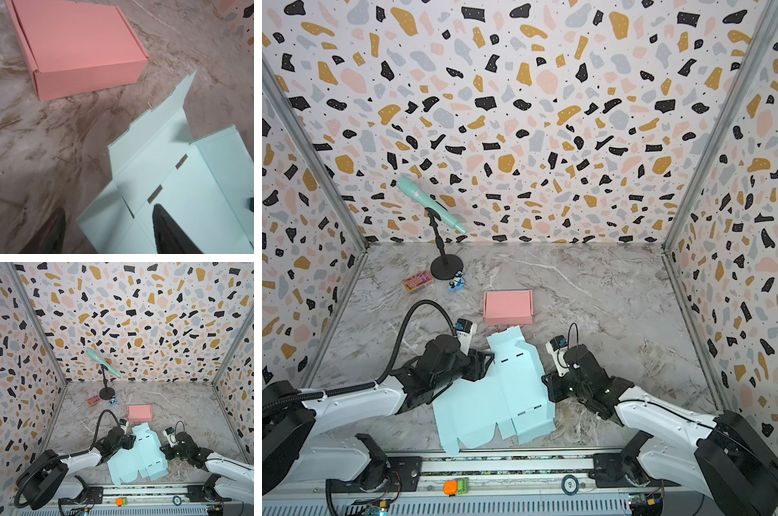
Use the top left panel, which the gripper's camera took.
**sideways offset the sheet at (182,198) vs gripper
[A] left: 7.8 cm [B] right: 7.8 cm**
B

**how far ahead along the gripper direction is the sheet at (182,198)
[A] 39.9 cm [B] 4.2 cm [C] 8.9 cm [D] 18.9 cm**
B

